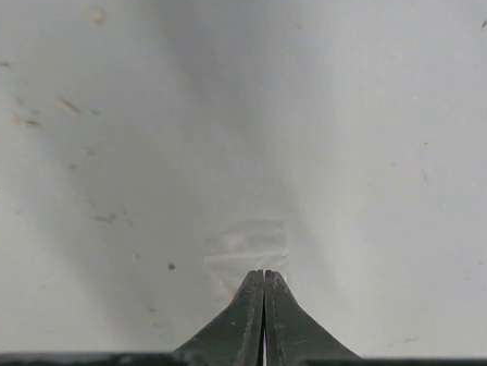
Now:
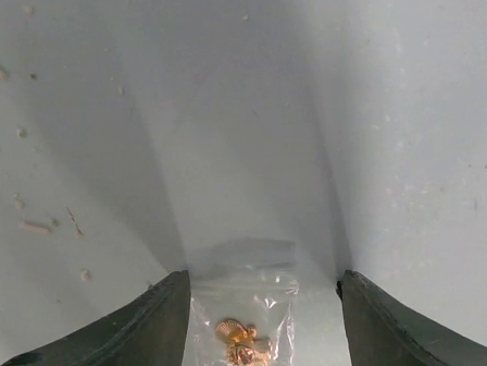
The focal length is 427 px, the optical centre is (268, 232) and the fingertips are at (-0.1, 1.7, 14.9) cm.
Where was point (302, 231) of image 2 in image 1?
[288, 211]
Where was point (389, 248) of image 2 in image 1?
[358, 220]
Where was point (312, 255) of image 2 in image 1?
[299, 230]
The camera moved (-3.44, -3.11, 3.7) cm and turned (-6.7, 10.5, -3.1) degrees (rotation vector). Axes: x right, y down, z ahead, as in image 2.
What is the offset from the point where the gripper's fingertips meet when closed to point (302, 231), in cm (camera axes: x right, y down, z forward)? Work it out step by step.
In image 1: (288, 211)
Lens distortion: small
Corrected for the turn = (288, 211) rotated by (6.7, -10.5, 3.1) degrees = (212, 159)
Disparity in x = 212 - 302 = -90 px
Pixels from centre = 212 - 268 = -56 px
Depth = (focal length * move right - pixels from centre * move ahead) / disparity = (427 * (-3.44) - (-56) * 3.7) / (-90) = (-1468.88 - (-207.2)) / (-90) = -1261.68 / (-90) = 14.0 cm
Right of the camera = (x - centre x) * depth / focal length = (302 - 268) * 14.0 / 427 = 1.1 cm
Down from the camera = (y - centre y) * depth / focal length = (231 - 232) * 14.0 / 427 = 0.0 cm
Offset = (right, down, depth) - fingertips = (1.1, 0.0, 14.0) - (-0.1, 1.7, 14.9) = (1.2, -1.7, -0.9) cm
If I closed now, would that point be between the fingertips? no
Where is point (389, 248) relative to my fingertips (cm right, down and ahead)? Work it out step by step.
In image 1: (358, 220)
Lens distortion: small
Corrected for the turn = (358, 220) rotated by (6.7, -10.5, 3.1) degrees = (281, 173)
Disparity in x = 281 - 389 = -108 px
Pixels from centre = 281 - 268 = 13 px
Depth = (focal length * move right - pixels from centre * move ahead) / disparity = (427 * (-3.44) - 13 * 3.7) / (-108) = (-1468.88 - 48.1) / (-108) = -1516.98 / (-108) = 14.0 cm
Right of the camera = (x - centre x) * depth / focal length = (389 - 268) * 14.0 / 427 = 4.0 cm
Down from the camera = (y - centre y) * depth / focal length = (248 - 232) * 14.0 / 427 = 0.5 cm
Offset = (right, down, depth) - fingertips = (4.0, 0.5, 14.0) - (-0.1, 1.7, 14.9) = (4.1, -1.2, -0.9) cm
If I closed now, would that point be between the fingertips? maybe
